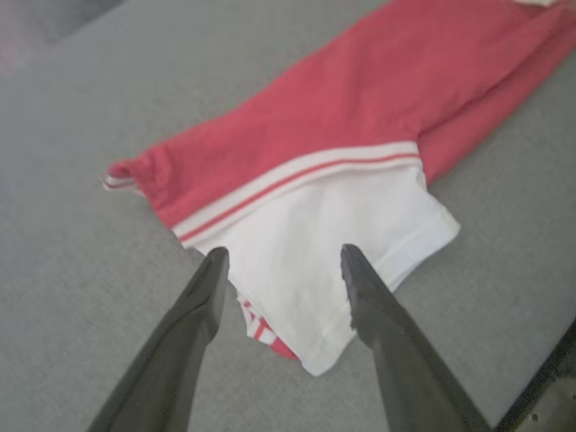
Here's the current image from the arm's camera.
(1) What is the depth separation between pixel (375,249) and pixel (215,18), the farther of the two (centimeters)? A rough figure will do. Number only.
Solution: 8
(2) Which sits further from the lens, pixel (209,238) or pixel (101,71)?
Solution: pixel (101,71)
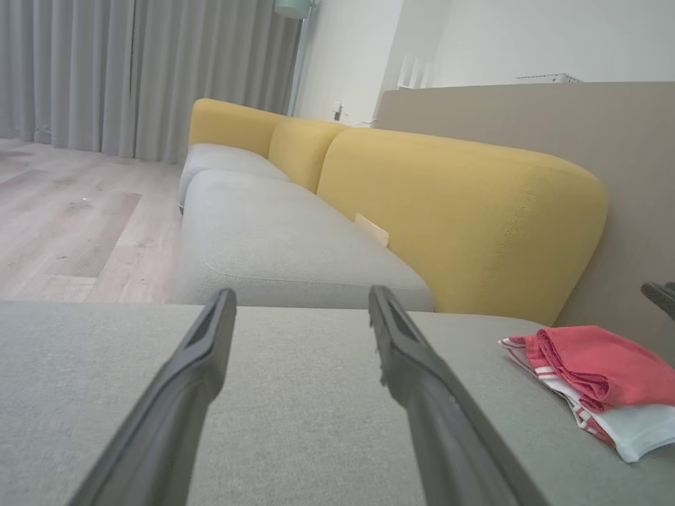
(3) What is the depth separation between pixel (472,318) and the yellow backrest at (461,197), the farther of the two (centimeters)? A rough figure will do. Number only.
Solution: 23
(4) Which sits further from the lens, pixel (204,150) or pixel (109,207)?
Solution: pixel (204,150)
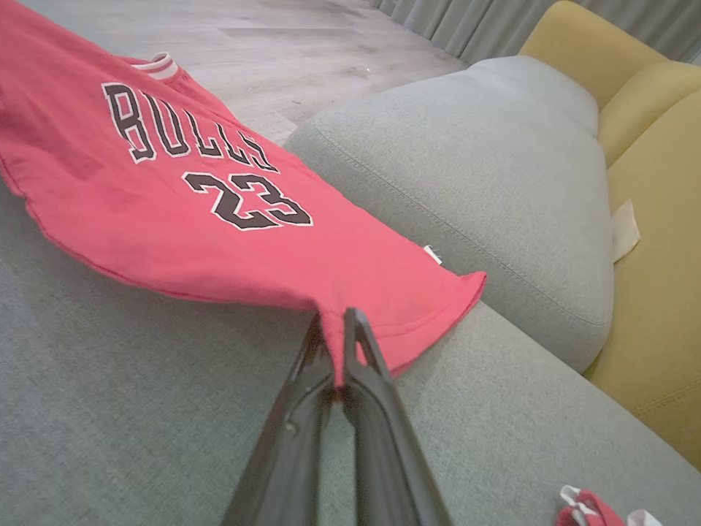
(5) What is the depth separation between pixel (505,364) and pixel (425,226), the farther of the two (centimeters)? A rough figure will do. Number only.
Solution: 21
(6) Which sits further from the lens, pixel (115,399) or pixel (464,315)?
Solution: pixel (464,315)
